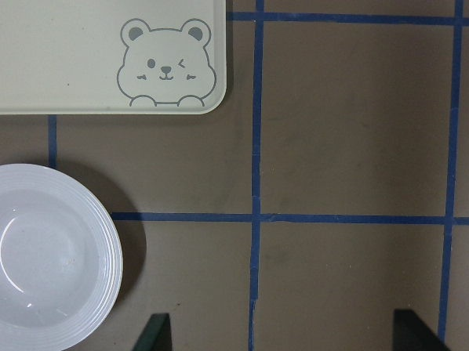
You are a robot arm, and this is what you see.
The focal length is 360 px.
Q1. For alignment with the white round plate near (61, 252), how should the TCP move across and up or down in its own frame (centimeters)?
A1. left 24.1 cm, then down 4.4 cm

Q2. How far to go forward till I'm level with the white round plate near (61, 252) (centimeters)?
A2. approx. 26.9 cm

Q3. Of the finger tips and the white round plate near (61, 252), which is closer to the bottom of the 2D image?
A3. the finger tips

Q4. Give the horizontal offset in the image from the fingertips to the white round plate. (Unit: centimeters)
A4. left 24.1 cm

